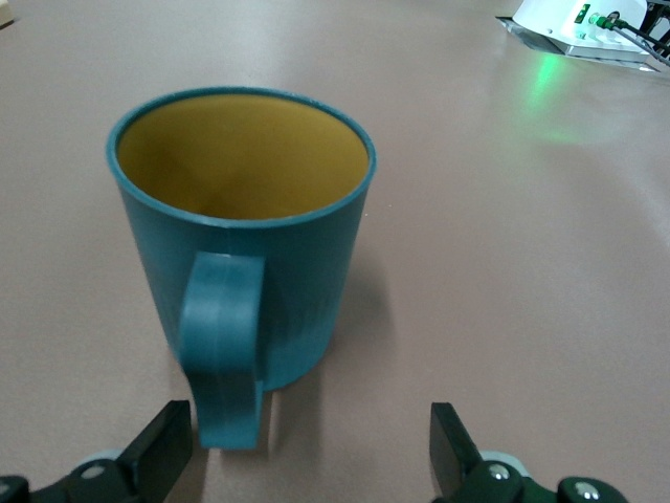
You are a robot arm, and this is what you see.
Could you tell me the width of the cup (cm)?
7.1 cm

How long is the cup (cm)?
11.6 cm

